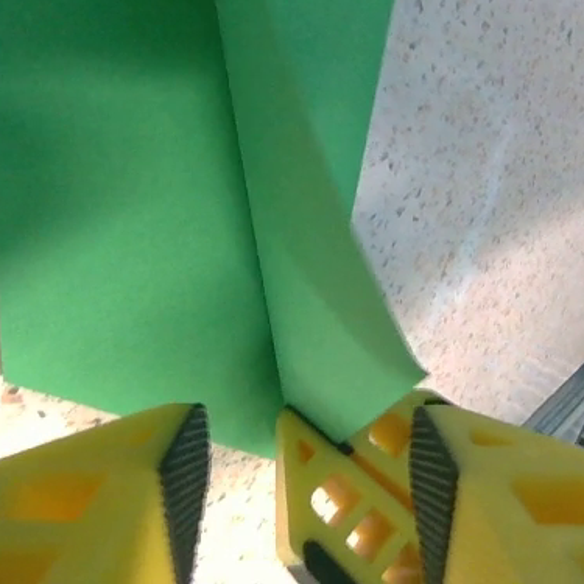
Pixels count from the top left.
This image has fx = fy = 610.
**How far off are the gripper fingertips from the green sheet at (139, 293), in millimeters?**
53 mm

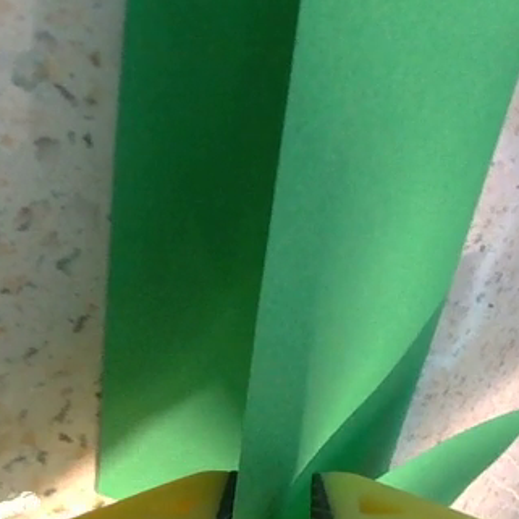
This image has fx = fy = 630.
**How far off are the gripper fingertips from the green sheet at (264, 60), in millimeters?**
62 mm

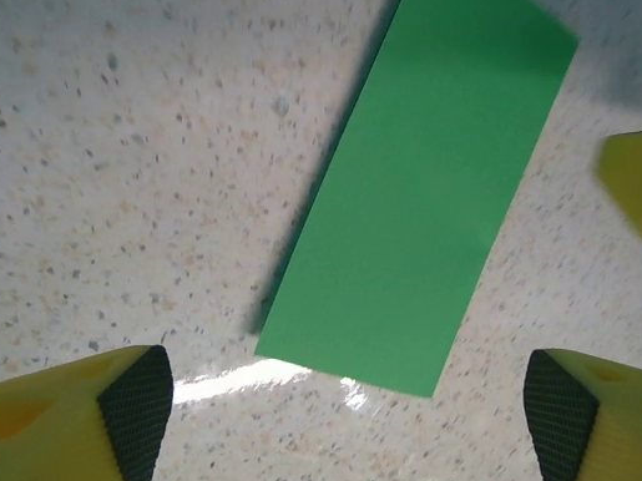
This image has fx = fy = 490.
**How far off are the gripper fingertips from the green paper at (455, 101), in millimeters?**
171 mm

